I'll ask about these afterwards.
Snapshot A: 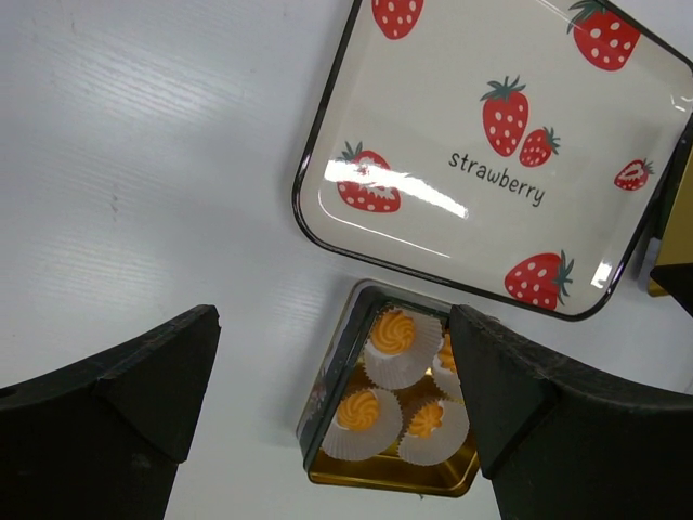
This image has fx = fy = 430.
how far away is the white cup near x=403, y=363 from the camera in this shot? 38.7 cm.
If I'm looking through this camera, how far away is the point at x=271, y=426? 38.4 cm.
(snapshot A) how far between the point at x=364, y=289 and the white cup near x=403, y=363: 8.5 cm.
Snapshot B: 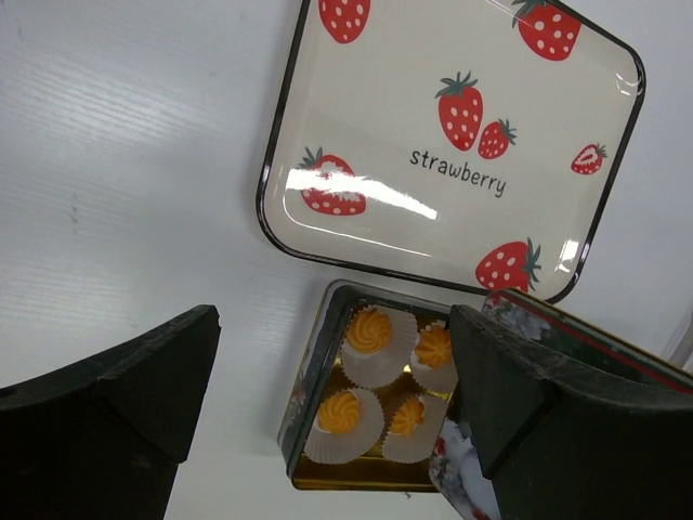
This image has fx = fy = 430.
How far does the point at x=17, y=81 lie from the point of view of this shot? 25.7 cm.
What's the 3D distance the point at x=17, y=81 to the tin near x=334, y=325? 26.0 cm.
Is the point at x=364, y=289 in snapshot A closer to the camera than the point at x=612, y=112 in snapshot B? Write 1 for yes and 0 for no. 1
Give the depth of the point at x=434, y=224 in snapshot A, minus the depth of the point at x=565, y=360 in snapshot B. 27.7 cm.
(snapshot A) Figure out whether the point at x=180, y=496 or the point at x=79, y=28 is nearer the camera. The point at x=79, y=28.
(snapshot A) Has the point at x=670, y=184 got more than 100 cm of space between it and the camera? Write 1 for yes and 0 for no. 0
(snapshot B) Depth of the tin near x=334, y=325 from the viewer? 33.2 cm.
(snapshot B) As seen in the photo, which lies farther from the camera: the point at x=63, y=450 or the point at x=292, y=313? The point at x=292, y=313.
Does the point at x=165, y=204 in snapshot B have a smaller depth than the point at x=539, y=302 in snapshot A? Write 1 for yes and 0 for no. 1
